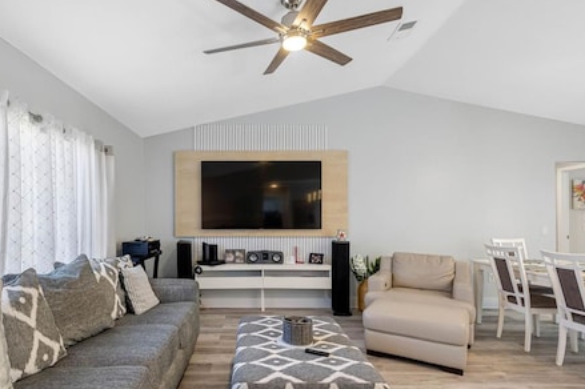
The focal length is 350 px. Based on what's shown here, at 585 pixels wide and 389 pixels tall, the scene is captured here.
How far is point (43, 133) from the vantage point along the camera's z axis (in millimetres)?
2396

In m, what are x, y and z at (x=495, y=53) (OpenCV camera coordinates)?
(1.97, -1.38, 3.88)

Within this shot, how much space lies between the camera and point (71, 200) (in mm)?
2788

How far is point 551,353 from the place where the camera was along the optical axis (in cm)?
334

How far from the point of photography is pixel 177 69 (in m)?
2.95

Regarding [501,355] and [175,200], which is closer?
[501,355]

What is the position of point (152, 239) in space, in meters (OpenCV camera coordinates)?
(-1.90, 0.61, 4.43)

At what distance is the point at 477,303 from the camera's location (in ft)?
14.1

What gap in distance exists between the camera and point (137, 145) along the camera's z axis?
4415 mm

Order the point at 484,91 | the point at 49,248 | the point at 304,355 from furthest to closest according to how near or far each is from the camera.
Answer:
the point at 484,91 > the point at 49,248 > the point at 304,355

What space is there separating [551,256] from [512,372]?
3.25 feet

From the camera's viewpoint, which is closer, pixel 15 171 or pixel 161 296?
pixel 15 171

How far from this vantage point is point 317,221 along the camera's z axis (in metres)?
4.74

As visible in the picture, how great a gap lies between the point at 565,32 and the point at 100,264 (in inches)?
168

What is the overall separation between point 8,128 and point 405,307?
3.25m

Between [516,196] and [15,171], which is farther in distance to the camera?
[516,196]

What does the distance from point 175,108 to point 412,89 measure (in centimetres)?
319

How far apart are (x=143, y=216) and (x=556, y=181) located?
219 inches

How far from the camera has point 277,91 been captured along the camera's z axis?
4.23 meters

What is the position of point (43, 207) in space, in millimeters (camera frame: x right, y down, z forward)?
(-1879, 96, 2376)

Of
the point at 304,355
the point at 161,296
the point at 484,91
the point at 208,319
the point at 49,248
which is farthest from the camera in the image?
the point at 484,91

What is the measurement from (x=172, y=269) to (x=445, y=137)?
4.18m

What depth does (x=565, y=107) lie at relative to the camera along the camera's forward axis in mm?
4818
